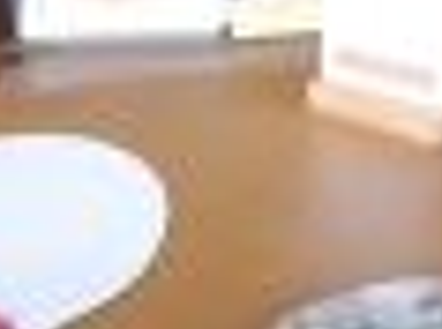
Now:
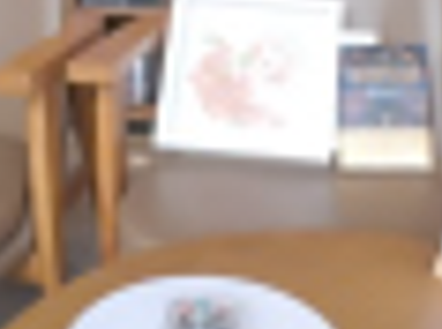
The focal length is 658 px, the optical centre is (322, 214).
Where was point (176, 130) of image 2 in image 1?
[46, 21]
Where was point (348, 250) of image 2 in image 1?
[201, 91]
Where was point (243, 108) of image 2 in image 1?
out of view
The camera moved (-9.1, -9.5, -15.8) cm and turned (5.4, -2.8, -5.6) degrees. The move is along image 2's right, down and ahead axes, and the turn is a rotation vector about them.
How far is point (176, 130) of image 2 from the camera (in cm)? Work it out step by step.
Same point in image 1: (46, 21)
Lens distortion: too large to triangulate
Depth by eye ≈ 107.4 cm
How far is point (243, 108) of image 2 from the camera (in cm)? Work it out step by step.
Same point in image 1: out of view, so can't triangulate
Depth by eye ≈ 109.3 cm
